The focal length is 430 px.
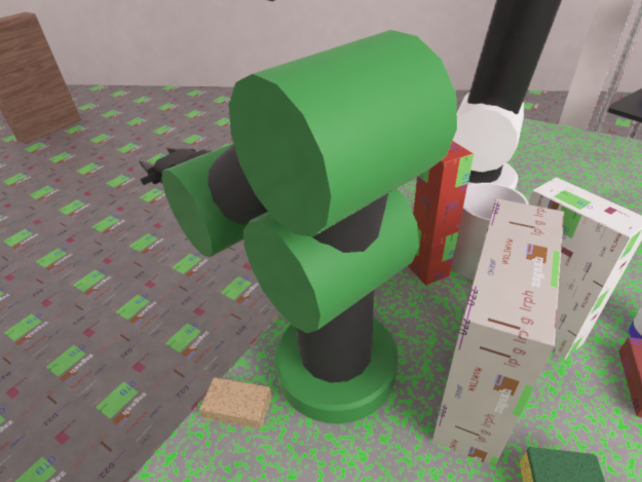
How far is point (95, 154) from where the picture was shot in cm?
243.3

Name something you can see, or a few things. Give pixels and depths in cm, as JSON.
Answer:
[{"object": "box", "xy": [440, 213], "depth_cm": 52.0}]

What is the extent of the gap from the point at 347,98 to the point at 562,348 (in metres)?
0.418

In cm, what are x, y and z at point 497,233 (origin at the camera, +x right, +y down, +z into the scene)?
(15.6, -0.6, 37.9)

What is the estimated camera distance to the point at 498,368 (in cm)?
32.5

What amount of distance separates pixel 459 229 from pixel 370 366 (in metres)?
0.230

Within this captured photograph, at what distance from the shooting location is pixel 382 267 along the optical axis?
355mm

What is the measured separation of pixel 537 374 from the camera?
12.27 inches

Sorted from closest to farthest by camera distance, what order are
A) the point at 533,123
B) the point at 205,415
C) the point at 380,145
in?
the point at 380,145
the point at 205,415
the point at 533,123

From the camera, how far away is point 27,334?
146.0 cm

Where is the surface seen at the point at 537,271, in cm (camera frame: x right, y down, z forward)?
(17.2, 2.5, 34.1)

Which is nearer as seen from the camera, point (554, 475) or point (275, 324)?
point (554, 475)

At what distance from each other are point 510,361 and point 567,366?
234 millimetres

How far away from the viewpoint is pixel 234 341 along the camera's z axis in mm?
1391

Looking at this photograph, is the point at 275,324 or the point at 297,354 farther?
the point at 275,324

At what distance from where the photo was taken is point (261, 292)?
61.11 inches

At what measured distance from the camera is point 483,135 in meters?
0.651

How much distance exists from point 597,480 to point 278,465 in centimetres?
28.6
